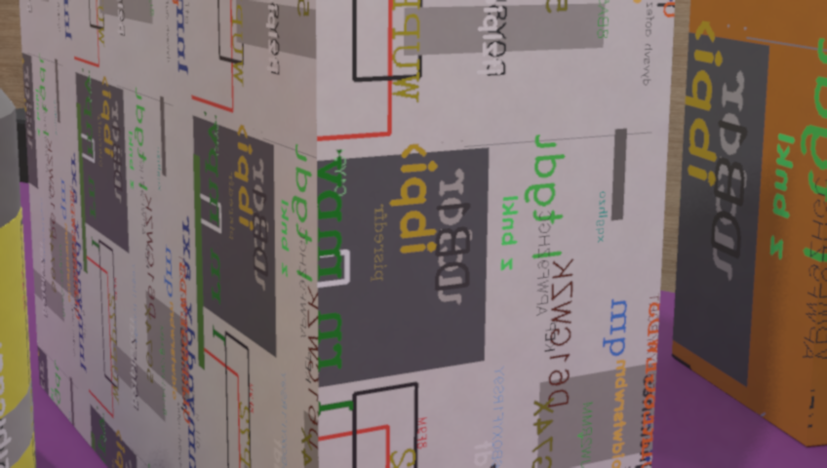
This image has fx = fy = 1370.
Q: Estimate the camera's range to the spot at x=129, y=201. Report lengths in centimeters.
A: 25.7 cm
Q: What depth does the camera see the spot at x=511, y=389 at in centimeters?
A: 20.2 cm
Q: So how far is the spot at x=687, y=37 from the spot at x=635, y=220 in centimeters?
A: 233.8 cm
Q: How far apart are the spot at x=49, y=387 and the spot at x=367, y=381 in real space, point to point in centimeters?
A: 16.5 cm
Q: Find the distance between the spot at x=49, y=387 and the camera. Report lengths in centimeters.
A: 33.2 cm
